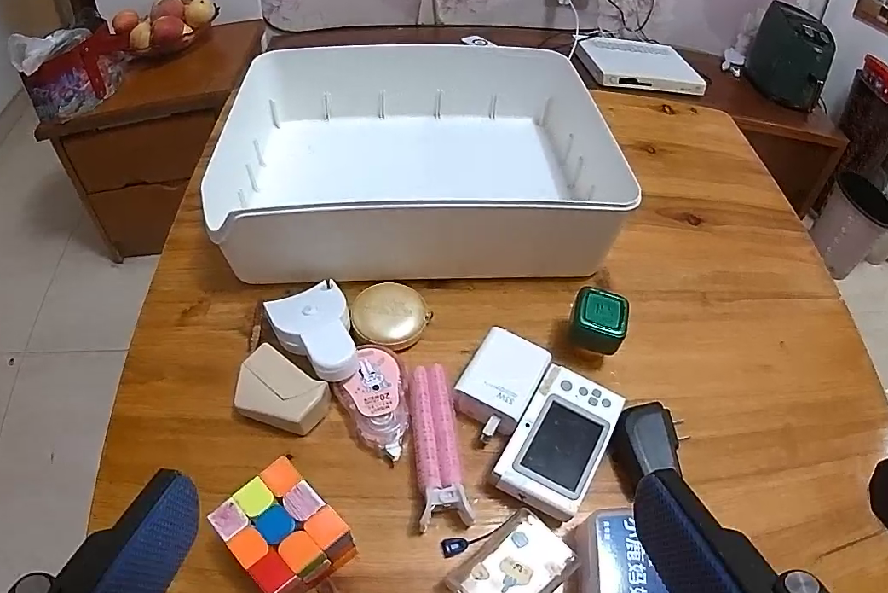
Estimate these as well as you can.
- the empty white bin depth from viewpoint: 342 millimeters
- width (the beige case): 41 millimeters
- the round gold compact vs the pink roller clip closest: the pink roller clip
- range to the beige case: 313 millimeters
- foreground pick, the colourful puzzle cube vs the pink correction tape: the colourful puzzle cube
